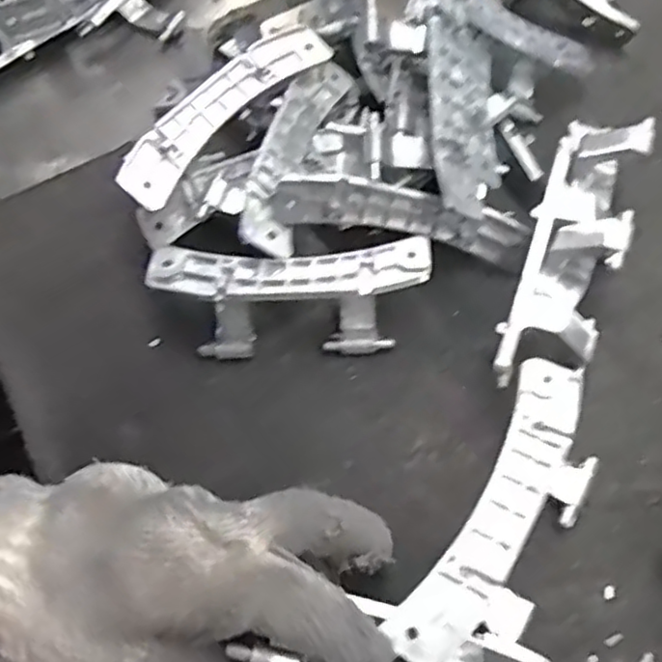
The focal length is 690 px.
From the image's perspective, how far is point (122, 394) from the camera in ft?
1.359

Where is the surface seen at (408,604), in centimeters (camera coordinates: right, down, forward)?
(3.4, 11.7, 29.8)

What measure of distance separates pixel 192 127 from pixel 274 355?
14.2 cm

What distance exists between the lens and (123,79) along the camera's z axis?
53.5 cm

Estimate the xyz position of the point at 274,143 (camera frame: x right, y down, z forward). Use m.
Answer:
(-0.032, -0.111, 0.411)

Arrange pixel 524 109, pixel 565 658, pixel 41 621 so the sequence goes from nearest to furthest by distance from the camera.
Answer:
pixel 41 621 < pixel 565 658 < pixel 524 109

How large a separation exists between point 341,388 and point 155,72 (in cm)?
29.1

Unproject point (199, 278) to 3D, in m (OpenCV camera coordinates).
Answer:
(-0.071, -0.030, 0.395)

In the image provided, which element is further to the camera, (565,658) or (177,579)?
(565,658)

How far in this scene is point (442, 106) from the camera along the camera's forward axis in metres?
0.363

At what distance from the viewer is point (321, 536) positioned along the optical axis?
30.7 centimetres

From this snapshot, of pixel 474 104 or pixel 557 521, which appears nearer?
pixel 557 521

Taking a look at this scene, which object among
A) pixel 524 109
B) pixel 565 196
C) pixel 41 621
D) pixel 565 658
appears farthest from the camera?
pixel 524 109

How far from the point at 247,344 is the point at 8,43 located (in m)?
0.307

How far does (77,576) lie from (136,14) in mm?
437

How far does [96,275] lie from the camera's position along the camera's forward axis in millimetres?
451

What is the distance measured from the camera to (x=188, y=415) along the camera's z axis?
401 mm

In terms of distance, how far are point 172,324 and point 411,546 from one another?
190 mm

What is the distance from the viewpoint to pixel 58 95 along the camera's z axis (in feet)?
1.805

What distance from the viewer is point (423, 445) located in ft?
1.232

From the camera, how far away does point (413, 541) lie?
1.195 feet

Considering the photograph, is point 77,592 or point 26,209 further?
point 26,209

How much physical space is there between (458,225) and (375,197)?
2.01 inches
